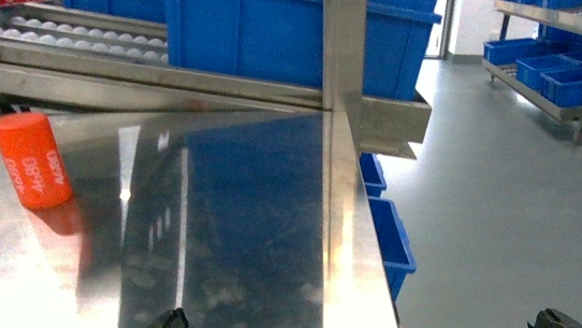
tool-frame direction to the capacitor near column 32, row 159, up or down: down
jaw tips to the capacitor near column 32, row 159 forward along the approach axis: 12 inches
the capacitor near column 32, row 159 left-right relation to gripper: left
